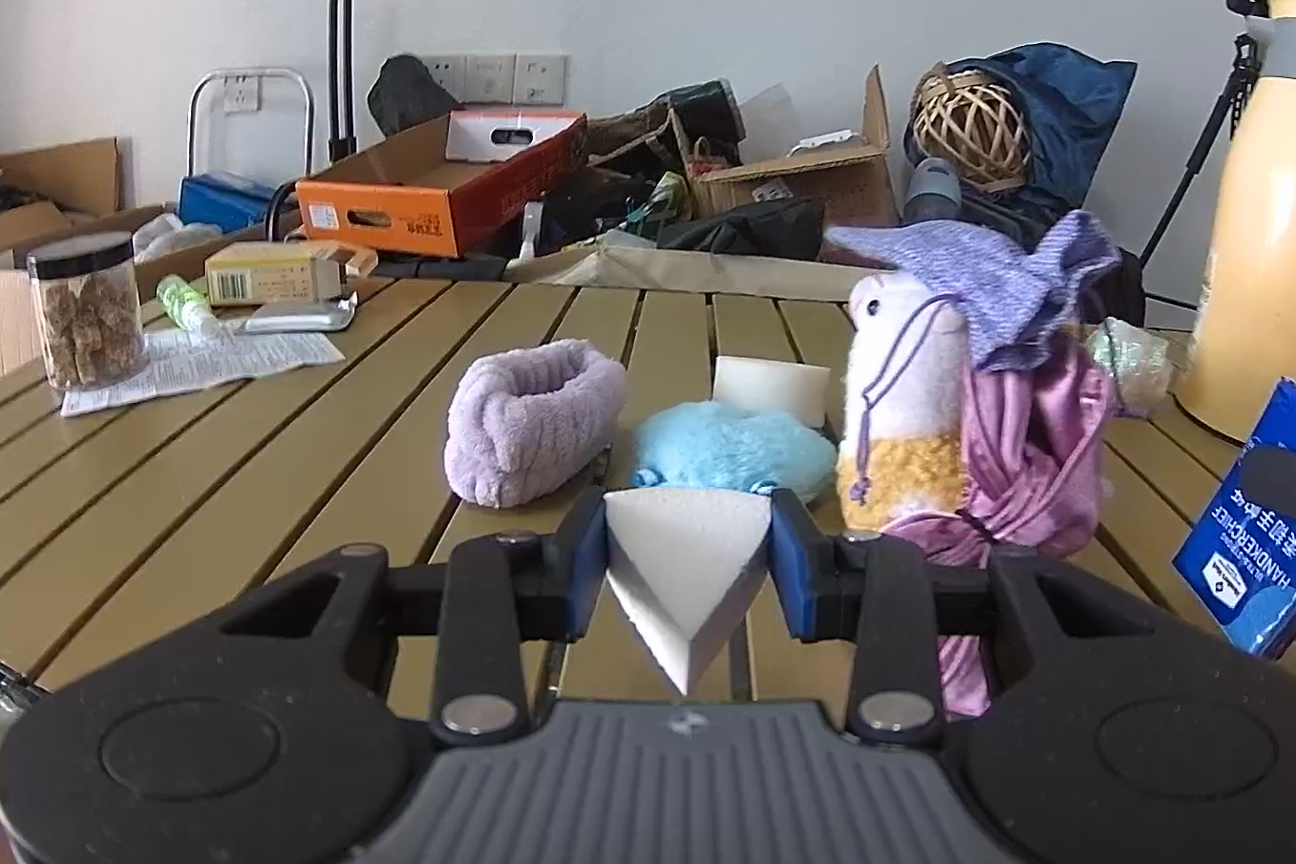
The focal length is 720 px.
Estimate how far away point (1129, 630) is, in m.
0.070
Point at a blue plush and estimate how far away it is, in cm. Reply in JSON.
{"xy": [734, 453], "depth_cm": 28.2}
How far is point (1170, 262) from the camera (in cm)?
113.4
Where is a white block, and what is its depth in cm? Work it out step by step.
Location: (773, 386)
Opposite edges: (713, 382), (827, 400)
Size in the image = √((827 − 713)² + (400 − 382)²) = 115 px
Real size ≈ 5.9 cm
Distance from the camera = focal length × real size ÷ size in the image = 720 × 5.9 ÷ 115 = 36.9 cm
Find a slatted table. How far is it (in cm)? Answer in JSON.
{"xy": [219, 486], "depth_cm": 28.4}
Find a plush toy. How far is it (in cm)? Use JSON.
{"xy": [906, 410], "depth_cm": 25.1}
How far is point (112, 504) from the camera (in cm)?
24.6
